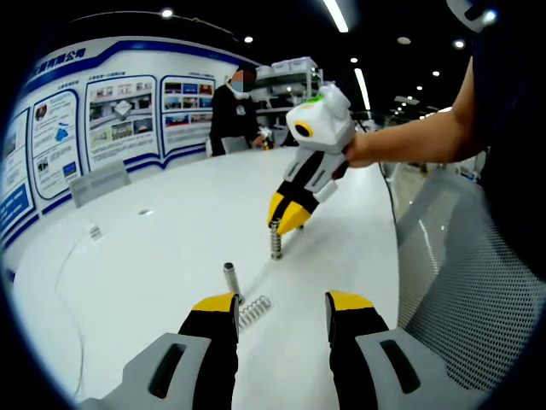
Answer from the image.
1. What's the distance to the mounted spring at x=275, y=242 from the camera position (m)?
0.25 m
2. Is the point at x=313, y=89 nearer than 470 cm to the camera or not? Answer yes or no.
Yes
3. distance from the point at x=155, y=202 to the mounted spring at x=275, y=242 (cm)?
46 cm
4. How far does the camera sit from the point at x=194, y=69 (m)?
1.78 m
